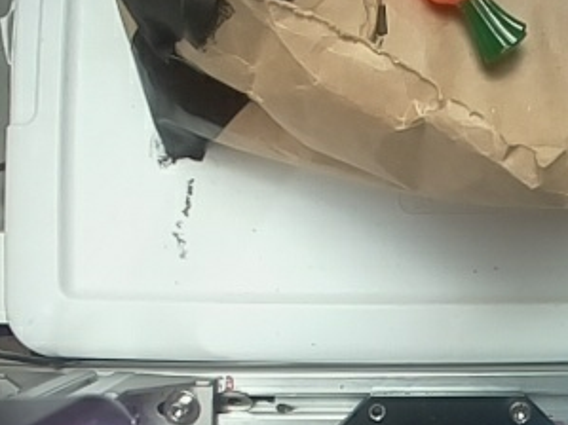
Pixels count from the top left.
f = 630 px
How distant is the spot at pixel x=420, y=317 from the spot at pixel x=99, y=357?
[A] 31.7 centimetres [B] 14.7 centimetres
B
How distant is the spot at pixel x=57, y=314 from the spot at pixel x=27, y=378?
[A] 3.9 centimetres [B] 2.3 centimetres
A
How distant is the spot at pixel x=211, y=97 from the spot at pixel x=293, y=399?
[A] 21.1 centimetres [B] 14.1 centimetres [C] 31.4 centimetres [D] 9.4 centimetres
B
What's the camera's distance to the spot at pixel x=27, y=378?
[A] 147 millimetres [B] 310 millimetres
B
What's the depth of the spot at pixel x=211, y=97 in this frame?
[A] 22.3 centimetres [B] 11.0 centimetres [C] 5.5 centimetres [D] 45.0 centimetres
A
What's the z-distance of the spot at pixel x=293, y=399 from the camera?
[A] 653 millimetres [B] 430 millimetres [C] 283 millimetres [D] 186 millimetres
C
